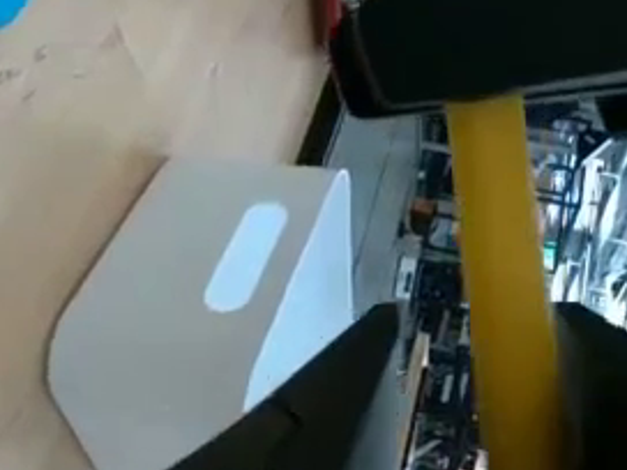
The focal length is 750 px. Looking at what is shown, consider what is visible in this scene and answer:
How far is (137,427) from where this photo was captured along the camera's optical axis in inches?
11.58

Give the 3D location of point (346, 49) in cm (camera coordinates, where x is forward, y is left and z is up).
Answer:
(8.5, -0.4, 2.1)

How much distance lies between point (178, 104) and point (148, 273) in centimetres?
9.4

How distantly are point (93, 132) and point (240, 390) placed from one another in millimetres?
112

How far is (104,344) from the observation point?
28.5 centimetres

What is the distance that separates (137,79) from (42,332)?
0.107 m

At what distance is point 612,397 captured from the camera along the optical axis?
3.06 inches

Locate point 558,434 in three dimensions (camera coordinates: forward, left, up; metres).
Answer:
(0.085, -0.029, -0.023)

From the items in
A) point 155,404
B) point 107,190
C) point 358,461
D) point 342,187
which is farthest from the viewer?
point 342,187

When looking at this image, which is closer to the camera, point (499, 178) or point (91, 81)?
point (499, 178)

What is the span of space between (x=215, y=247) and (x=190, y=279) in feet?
0.058

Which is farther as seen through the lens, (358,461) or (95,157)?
(95,157)

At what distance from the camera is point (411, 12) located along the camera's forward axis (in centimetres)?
7.8

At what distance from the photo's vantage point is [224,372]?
26.8cm

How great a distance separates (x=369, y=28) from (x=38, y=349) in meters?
0.243

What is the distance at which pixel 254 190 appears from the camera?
12.82 inches

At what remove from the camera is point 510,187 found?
0.084 meters

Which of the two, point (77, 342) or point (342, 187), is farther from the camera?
point (342, 187)

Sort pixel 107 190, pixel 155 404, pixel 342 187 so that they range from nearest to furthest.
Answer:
pixel 155 404 < pixel 107 190 < pixel 342 187

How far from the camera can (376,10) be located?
0.079m

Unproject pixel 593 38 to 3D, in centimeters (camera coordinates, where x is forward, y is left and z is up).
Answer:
(7.5, -2.9, 2.1)

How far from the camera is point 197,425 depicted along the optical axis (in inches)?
10.89
